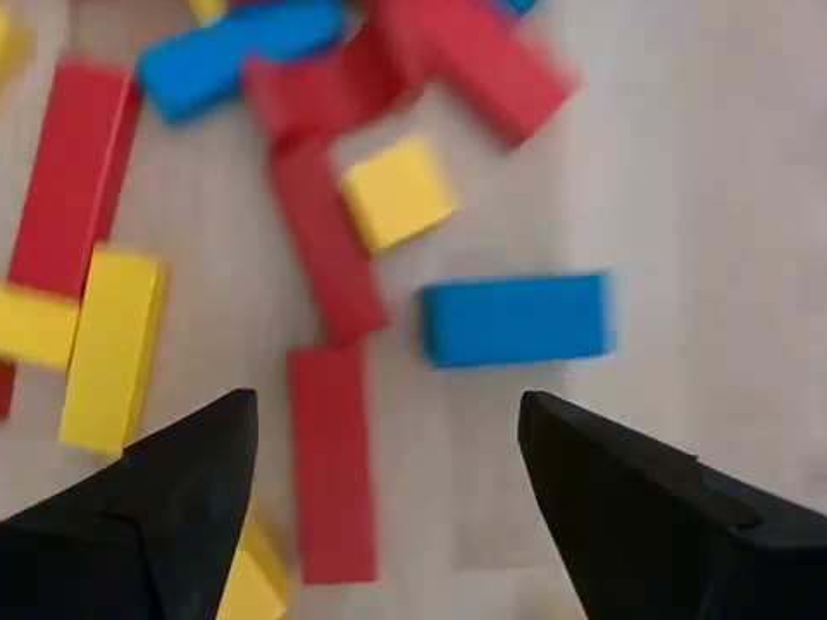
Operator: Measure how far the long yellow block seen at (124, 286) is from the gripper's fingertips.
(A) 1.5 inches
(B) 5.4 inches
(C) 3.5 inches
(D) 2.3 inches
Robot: (B) 5.4 inches
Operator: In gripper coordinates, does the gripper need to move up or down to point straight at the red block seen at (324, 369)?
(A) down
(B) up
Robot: (A) down
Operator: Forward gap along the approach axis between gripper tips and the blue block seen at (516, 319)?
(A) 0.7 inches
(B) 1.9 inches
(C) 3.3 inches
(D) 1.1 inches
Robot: (C) 3.3 inches
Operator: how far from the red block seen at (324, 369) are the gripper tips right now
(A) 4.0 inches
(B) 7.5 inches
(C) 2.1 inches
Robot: (A) 4.0 inches
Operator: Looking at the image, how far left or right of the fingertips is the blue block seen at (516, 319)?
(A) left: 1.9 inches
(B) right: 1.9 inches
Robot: (B) right: 1.9 inches
